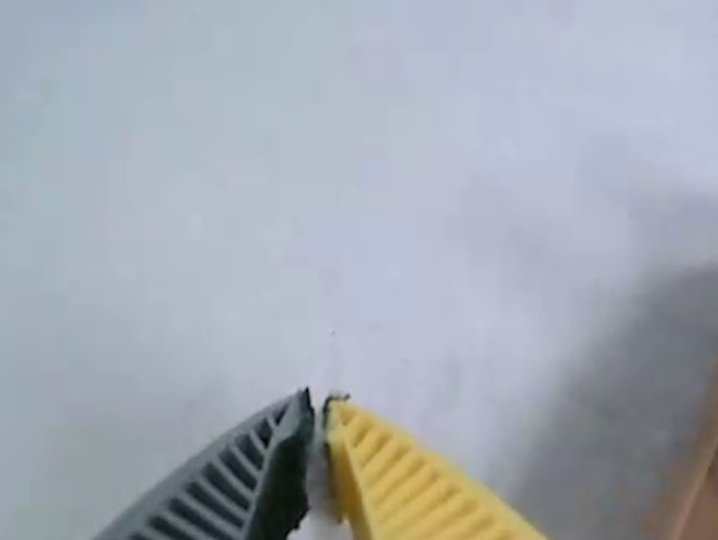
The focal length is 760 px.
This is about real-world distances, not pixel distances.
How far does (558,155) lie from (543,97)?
0.115ft

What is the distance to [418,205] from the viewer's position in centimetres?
29.4

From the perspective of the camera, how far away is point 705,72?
327 mm

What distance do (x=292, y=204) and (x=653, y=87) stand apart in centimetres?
16.2

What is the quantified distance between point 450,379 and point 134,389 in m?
0.106

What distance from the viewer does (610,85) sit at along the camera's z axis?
0.326 meters

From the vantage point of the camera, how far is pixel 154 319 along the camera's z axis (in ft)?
0.889

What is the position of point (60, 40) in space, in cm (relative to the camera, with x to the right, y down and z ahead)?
(-15.0, -11.5, 37.7)

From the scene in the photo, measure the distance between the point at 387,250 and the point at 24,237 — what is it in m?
0.145

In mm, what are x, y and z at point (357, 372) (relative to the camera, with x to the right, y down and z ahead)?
(-1, 34, 253)

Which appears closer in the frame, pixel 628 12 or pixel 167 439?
pixel 167 439

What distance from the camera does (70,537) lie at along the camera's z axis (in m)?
0.229

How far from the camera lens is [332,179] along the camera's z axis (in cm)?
30.7

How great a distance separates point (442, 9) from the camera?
1.212 feet

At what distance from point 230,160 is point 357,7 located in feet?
0.381

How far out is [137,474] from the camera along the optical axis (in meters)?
0.238

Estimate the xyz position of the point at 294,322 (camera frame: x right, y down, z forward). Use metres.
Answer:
(-0.023, 0.019, 0.266)

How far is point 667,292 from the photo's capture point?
26.5cm

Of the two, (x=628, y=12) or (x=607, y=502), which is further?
(x=628, y=12)

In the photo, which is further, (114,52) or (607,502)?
(114,52)

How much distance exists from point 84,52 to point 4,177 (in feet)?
0.280
